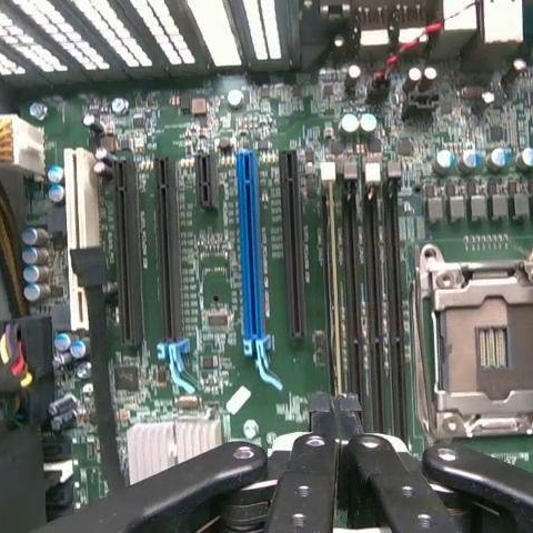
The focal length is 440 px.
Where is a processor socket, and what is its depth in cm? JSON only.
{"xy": [492, 335], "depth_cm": 21.4}
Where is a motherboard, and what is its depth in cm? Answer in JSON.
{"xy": [331, 230], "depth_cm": 20.9}
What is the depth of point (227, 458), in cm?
9.7
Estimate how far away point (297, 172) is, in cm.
21.0
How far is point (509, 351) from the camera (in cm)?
21.3
